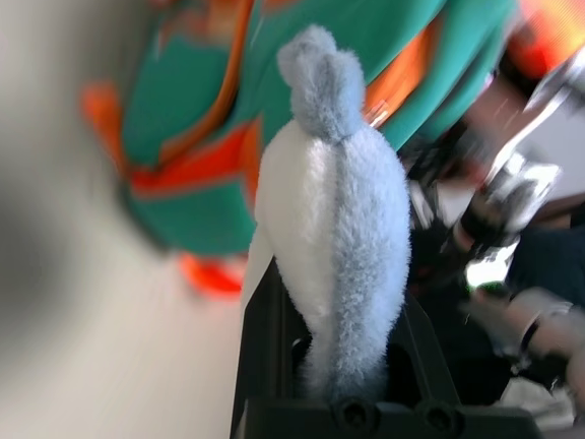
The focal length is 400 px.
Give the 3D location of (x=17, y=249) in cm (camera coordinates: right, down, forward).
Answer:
(-15.3, 1.7, 22.1)

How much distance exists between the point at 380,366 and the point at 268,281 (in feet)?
0.103

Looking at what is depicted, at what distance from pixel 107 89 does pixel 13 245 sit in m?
0.131

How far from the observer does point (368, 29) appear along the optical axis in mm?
182

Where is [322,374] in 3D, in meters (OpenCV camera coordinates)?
(0.006, 0.033, 0.084)

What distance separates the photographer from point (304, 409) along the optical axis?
62 millimetres

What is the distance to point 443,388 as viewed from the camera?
0.077m

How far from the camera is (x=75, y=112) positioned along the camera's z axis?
0.867 feet

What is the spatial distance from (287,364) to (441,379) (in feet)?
0.099

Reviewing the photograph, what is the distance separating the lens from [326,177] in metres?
0.078

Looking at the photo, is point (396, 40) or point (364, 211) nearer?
point (364, 211)

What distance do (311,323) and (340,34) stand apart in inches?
6.01

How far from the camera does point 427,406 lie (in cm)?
6.4

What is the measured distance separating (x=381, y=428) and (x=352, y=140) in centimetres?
5.1

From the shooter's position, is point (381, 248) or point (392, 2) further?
point (392, 2)

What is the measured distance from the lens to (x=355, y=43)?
185 millimetres

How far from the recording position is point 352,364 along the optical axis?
0.083 m

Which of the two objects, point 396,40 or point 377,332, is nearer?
point 377,332

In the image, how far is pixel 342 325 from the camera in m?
0.082

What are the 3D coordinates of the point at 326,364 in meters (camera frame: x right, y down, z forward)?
(0.007, 0.030, 0.084)

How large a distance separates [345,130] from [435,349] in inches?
1.93
